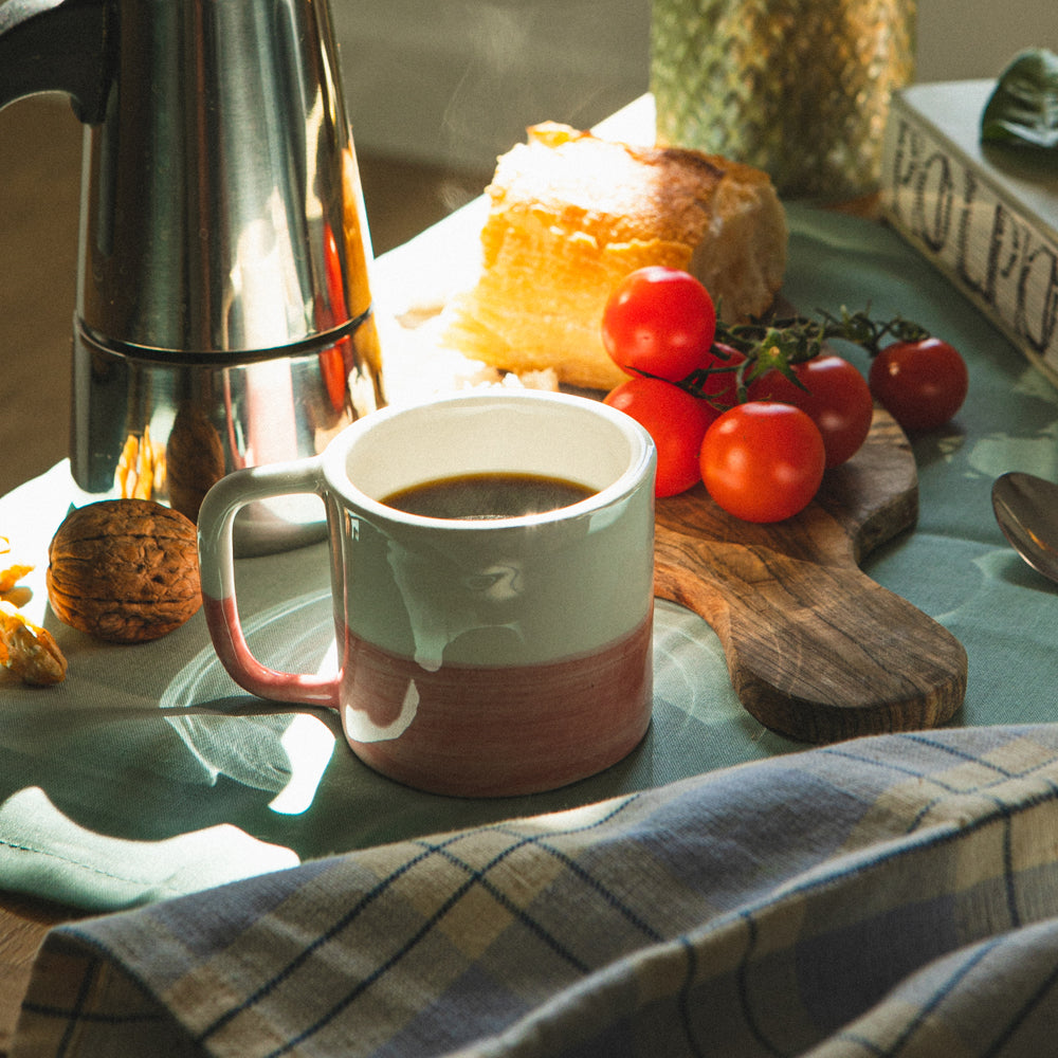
(1) Could you check if the mug rim at (486, 397) is closer to the camera than 200 millimeters? Reply YES or NO.
Solution: NO
(2) Is it the ceramic mug at (471, 591) or the cherry tomato at (763, 460) that's farther from the camera?
Solution: cherry tomato
(3) From this vantage point, how far off is the wooden cutting board at (817, 603)? Answer in mm. Roughly is fine. Just the number.
Solution: 532
(4) Estimate how far from the lens the bread roll at (603, 240) is. Answer in mm. Roughly is fine. Just the number.
Solution: 661
(5) between the walnut shell at (124, 570) and point (954, 839) which is further from camera
Solution: walnut shell at (124, 570)
